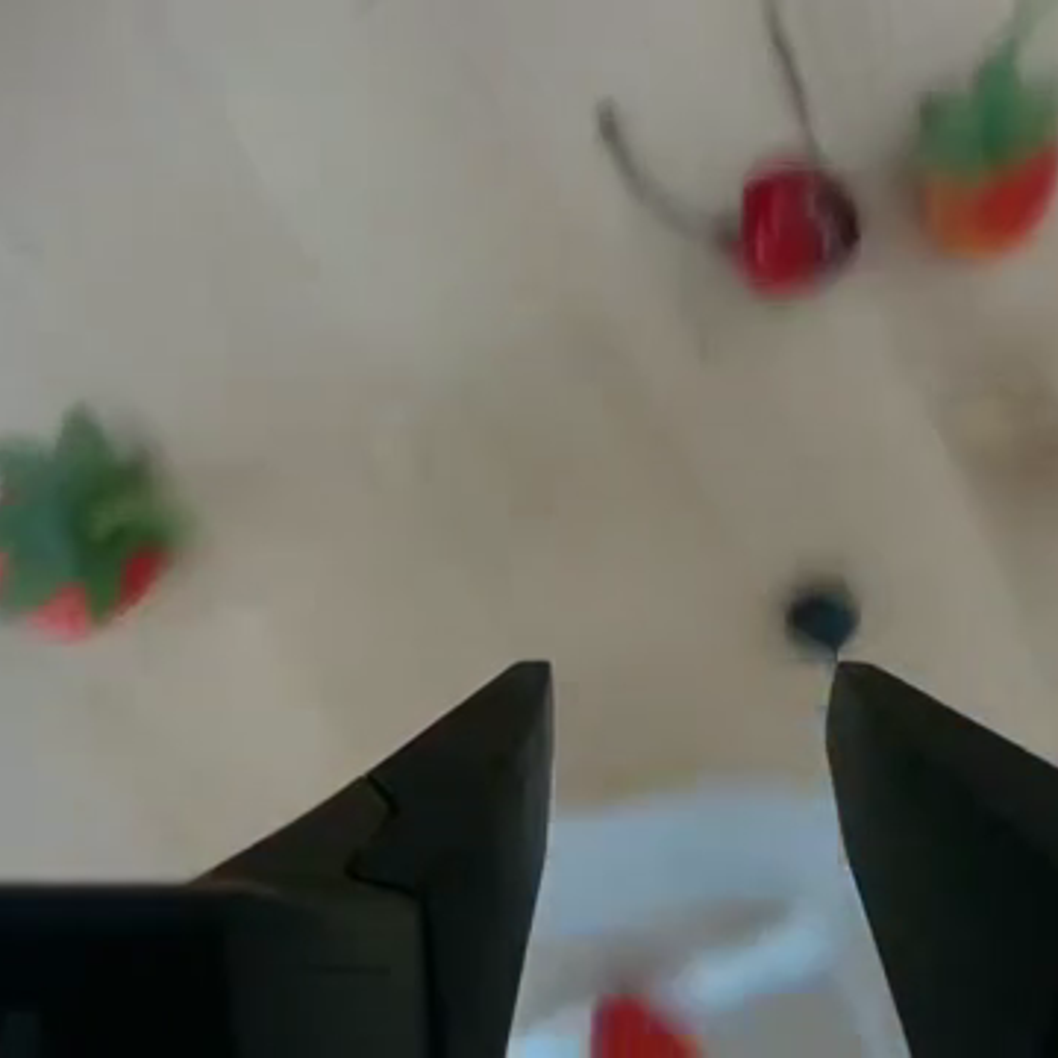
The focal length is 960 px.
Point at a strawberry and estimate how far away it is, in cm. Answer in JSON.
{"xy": [69, 530], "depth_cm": 17.3}
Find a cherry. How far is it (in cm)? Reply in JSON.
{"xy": [794, 224], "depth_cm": 17.1}
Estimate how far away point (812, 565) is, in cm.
20.4
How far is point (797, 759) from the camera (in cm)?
20.9
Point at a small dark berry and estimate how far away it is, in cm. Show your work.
Location: (821, 621)
Endpoints: (822, 577), (822, 656)
Size in pixels = 656 - 577 = 79 px
True size ≈ 1.7 cm
Distance = focal length × true size / size in pixels = 960 × 1.7 / 79 = 20.7 cm
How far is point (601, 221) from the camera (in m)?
0.19
